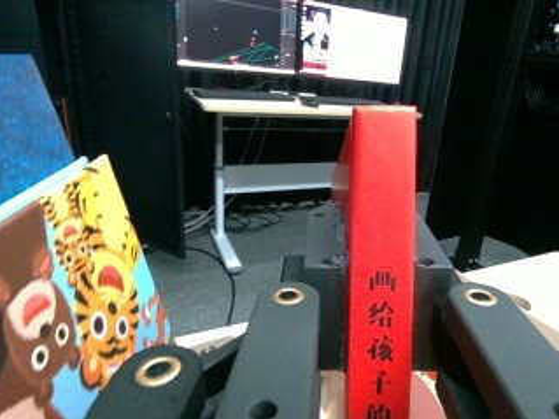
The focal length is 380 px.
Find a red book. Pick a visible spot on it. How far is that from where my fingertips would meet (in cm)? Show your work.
Where the fingertips would meet: pixel (360, 235), depth ≈ 11.4 cm
Red book: pixel (382, 255), depth ≈ 7.1 cm
Forward = object depth - fingertip depth = 7.1 - 11.4 = -4.3 cm
Right of the fingertips ≈ 0.1 cm
Down from the fingertips ≈ 0.1 cm
Total distance = √(forward² + right² + down²) = √((-4.3)² + 0.1² + 0.1²) = 4.3 cm
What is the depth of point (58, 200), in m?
0.11
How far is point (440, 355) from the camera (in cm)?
7.7
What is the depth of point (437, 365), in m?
0.08
